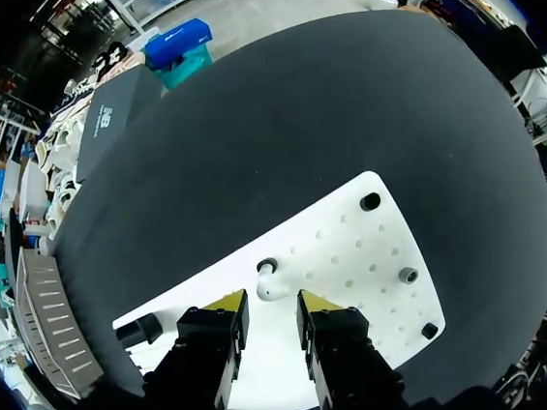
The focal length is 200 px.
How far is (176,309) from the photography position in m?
0.137

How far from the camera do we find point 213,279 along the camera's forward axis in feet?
0.449

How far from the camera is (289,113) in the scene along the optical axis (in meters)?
0.156

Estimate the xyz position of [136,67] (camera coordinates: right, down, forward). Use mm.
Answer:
(-387, -399, 381)

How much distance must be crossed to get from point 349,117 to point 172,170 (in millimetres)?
157

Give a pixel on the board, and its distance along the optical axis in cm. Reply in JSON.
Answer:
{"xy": [366, 263], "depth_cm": 12.5}

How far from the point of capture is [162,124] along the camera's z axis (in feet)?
0.570

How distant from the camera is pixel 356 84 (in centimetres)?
15.3

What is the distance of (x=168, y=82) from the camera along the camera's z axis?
752 millimetres

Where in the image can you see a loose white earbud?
[269, 283]

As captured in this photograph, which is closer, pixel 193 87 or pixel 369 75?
pixel 369 75

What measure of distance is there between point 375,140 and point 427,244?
9.3 cm

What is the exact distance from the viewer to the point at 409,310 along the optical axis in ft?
0.374

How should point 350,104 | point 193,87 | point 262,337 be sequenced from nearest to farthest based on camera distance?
point 262,337 < point 350,104 < point 193,87

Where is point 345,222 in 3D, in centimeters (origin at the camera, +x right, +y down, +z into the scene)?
(4.8, 1.2, 13.1)

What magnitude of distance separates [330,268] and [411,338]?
0.100 meters

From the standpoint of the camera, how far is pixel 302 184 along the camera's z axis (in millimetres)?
146

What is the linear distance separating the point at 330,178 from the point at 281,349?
0.133 meters

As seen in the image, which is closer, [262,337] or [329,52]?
[262,337]
